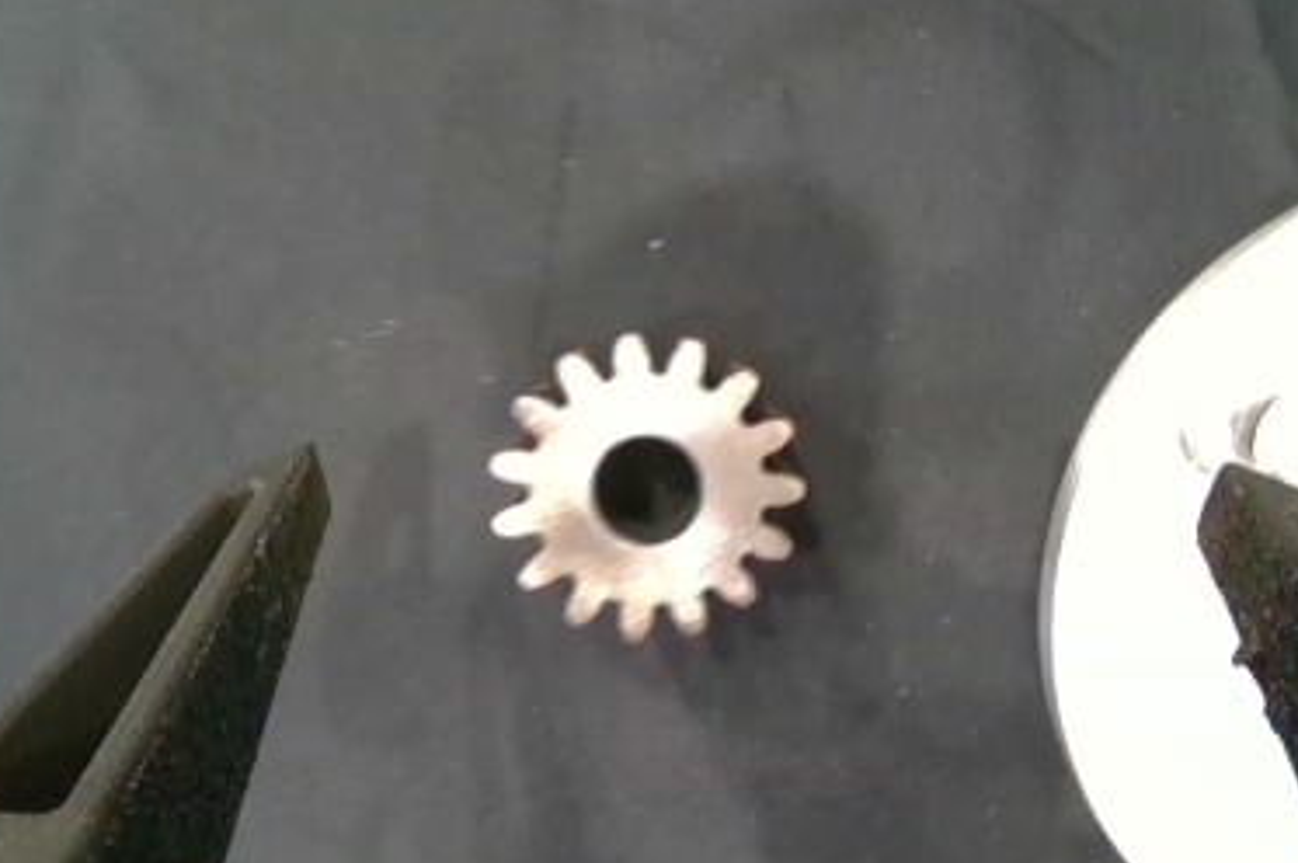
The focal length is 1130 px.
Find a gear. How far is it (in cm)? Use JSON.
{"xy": [652, 488], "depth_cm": 17.6}
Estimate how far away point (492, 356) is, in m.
0.175
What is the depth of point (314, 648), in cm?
18.4
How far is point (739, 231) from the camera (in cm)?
17.2
